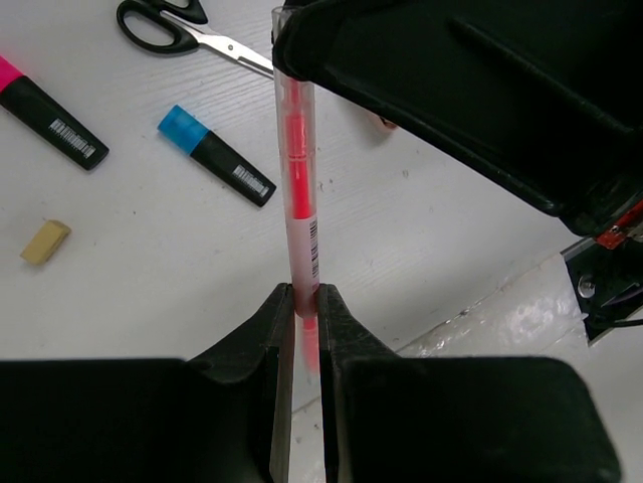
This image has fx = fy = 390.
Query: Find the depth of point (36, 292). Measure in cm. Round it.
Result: 30 centimetres
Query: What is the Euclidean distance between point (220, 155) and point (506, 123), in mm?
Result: 267 millimetres
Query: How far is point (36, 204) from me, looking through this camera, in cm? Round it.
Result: 30 centimetres
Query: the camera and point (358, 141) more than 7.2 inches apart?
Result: yes
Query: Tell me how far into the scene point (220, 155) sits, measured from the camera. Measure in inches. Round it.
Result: 13 inches
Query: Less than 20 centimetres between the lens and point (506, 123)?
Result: yes
